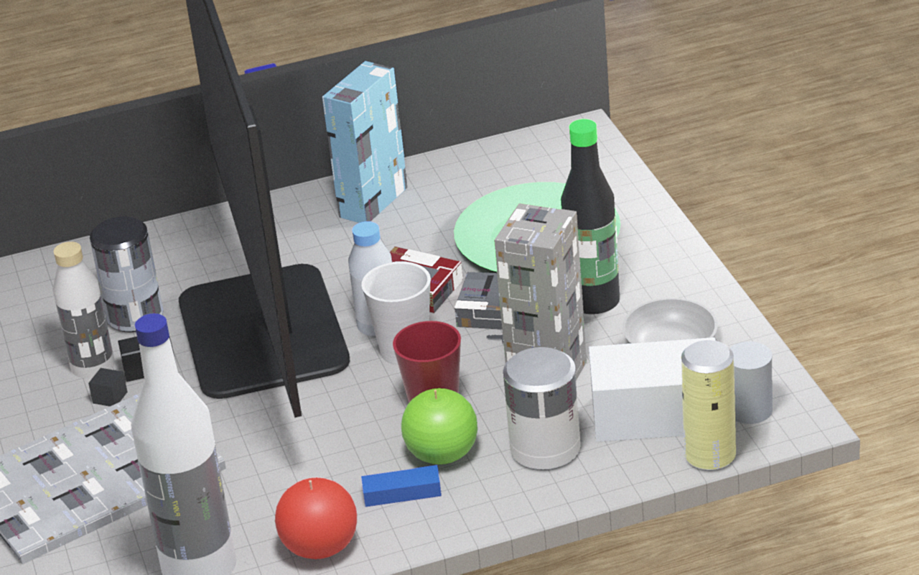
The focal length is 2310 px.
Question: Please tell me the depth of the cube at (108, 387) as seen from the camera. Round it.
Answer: 8 feet.

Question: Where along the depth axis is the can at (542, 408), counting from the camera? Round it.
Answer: 8 feet.

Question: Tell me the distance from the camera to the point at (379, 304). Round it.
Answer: 8 feet.

